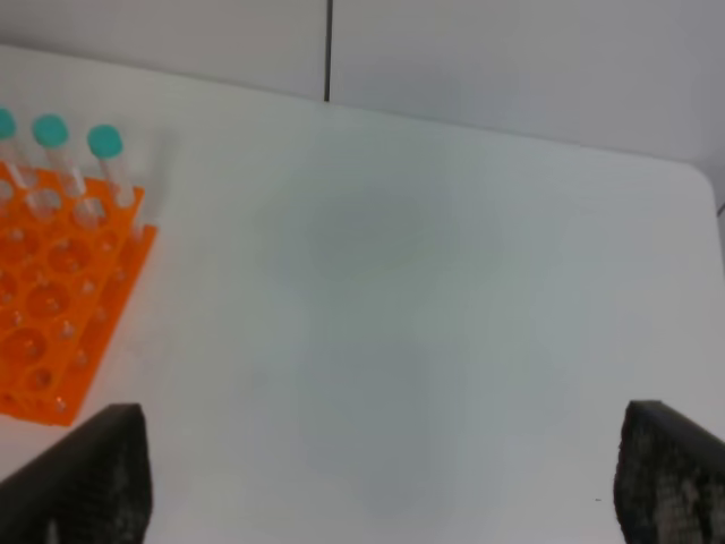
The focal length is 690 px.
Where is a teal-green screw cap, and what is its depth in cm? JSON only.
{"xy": [8, 127], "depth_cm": 46.4}
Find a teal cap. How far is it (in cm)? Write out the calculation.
Position in the image: (104, 138)
Opposite edges: (99, 126), (110, 157)
Span in pixels = √((110 - 99)² + (157 - 126)²) = 33 px
Real span ≈ 2.2 cm
Distance from the camera = focal length · real span / span in pixels = 690 · 2.2 / 33 = 46.0 cm
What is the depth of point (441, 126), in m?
0.655
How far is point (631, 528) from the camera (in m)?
0.115
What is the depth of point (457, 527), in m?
0.455
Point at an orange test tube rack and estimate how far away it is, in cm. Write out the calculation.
Position in the image: (69, 274)
Opposite edges: (41, 422), (77, 221)
Span in pixels = √((77 - 41)² + (422 - 221)²) = 204 px
Real span ≈ 14.1 cm
Distance from the camera = focal length · real span / span in pixels = 690 · 14.1 / 204 = 47.7 cm
